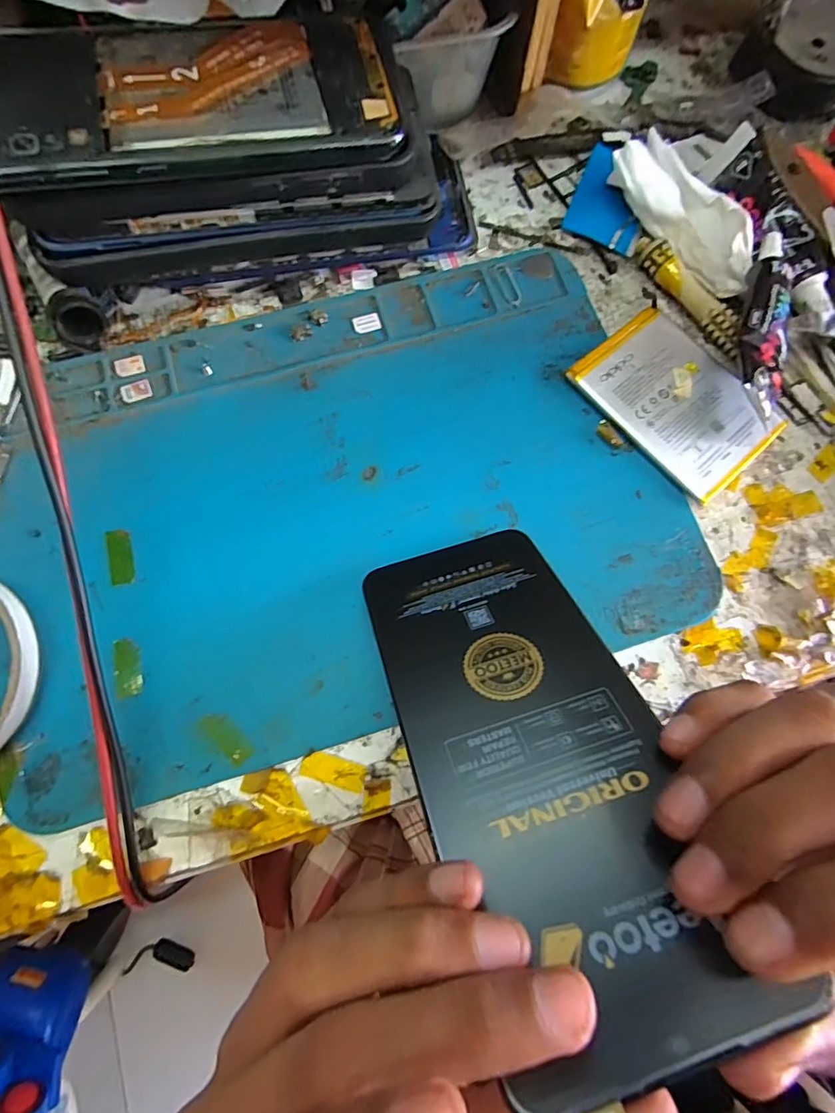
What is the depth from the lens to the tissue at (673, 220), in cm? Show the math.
Edges: (613, 153), (746, 279)
True span across the line of sight ≈ 9.1 cm
Span in pixels = √((746 − 613)² + (279 − 153)²) = 183 px
Focal length ≈ 510 px
Distance = focal length × true span ÷ span in pixels = 510 × 9.1 ÷ 183 = 25.4 cm
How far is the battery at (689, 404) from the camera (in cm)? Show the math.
Edges: (607, 338), (747, 467)
True span across the line of sight ≈ 8.9 cm
Span in pixels = √((747 − 607)² + (467 − 338)²) = 190 px
Distance = focal length × true span ÷ span in pixels = 510 × 8.9 ÷ 190 = 23.9 cm
